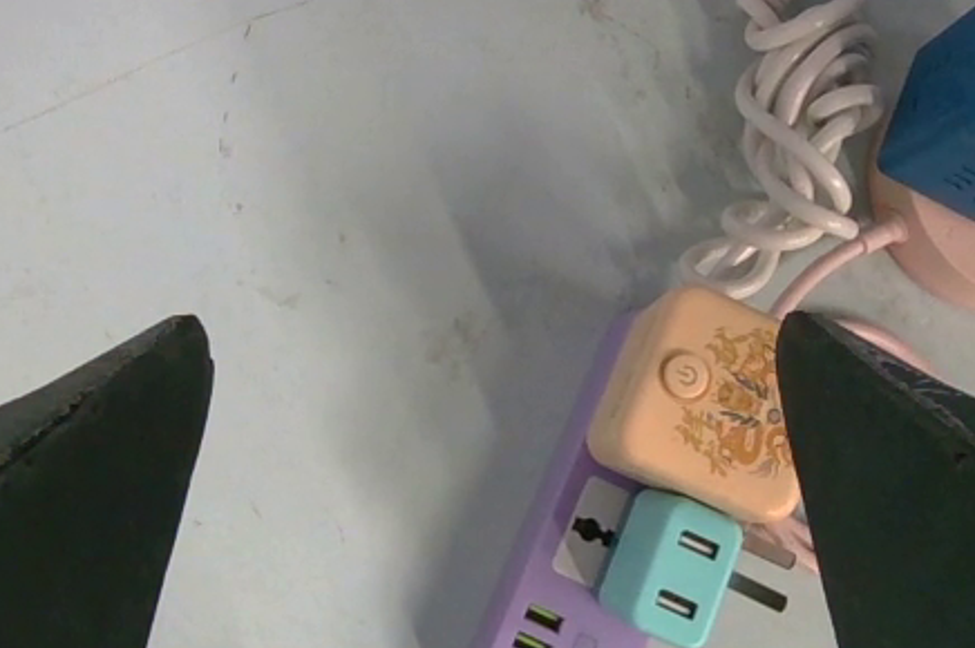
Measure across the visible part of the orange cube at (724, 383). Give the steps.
Real size ≈ 5.6 cm
Endpoints: (683, 492), (753, 310)
Apparent size = √((753 - 683)² + (492 - 310)²) = 195 px
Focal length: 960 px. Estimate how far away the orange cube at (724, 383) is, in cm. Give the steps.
Depth = focal length × real size / apparent size = 960 × 5.6 / 195 = 27.6 cm
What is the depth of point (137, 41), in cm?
36.1
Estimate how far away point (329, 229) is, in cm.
35.9
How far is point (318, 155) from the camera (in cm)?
36.3
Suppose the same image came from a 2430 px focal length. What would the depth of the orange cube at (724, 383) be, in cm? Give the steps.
Depth = focal length × real size / apparent size = 2430 × 5.6 / 195 = 69.8 cm
